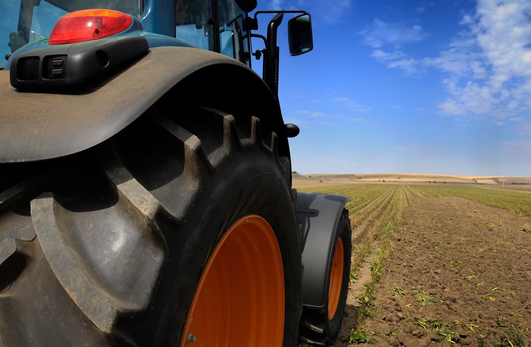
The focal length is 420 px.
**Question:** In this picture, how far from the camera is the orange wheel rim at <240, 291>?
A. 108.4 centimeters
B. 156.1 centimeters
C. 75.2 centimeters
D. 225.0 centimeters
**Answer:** D. 225.0 centimeters

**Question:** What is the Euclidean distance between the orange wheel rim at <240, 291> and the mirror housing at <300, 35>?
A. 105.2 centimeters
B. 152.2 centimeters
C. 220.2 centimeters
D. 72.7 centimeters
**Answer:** C. 220.2 centimeters

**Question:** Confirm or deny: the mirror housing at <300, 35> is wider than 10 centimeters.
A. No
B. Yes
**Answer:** B. Yes

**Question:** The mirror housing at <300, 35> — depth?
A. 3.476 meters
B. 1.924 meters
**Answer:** A. 3.476 meters

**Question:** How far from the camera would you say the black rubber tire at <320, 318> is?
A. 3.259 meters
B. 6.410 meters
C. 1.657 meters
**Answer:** A. 3.259 meters

